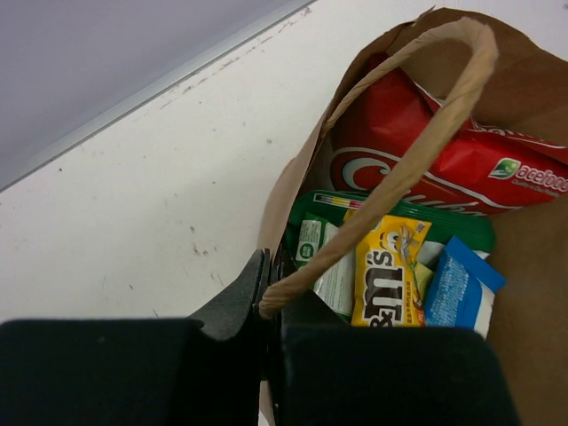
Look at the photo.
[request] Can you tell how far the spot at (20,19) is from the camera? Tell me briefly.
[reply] About 14.2 in from the camera.
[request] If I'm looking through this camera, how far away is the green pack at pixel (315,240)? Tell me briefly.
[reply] Approximately 9.3 in.
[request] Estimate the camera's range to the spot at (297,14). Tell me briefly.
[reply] The spot at (297,14) sits about 21.8 in away.
